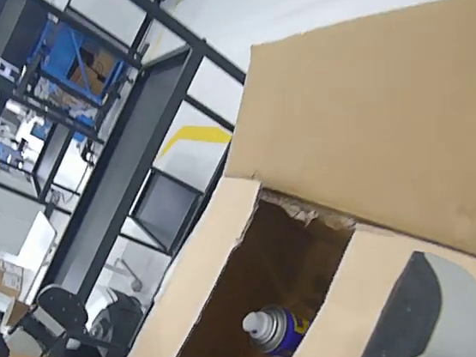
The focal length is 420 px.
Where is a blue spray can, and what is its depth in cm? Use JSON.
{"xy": [274, 331], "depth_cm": 33.8}
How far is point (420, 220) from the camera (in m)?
0.211
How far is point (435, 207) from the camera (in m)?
0.205
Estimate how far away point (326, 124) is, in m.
0.281
